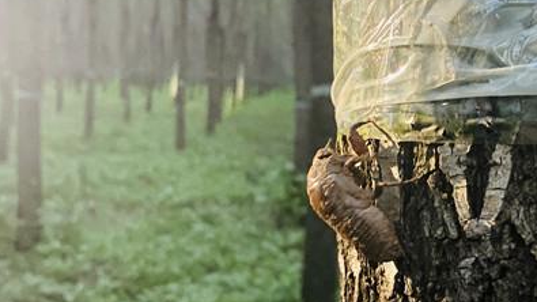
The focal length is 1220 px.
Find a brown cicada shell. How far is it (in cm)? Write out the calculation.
Position in the image: (350, 206)
Edges: (314, 155), (389, 260)
Span in the image = sqrt((389 - 314)^2 + (260 - 155)^2) = 129 px
Real span ≈ 3.8 cm
Distance from the camera = focal length * real span / span in the image = 1220 * 3.8 / 129 = 35.9 cm
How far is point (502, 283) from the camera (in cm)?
33.6
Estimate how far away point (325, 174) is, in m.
0.37
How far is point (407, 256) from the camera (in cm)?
35.1
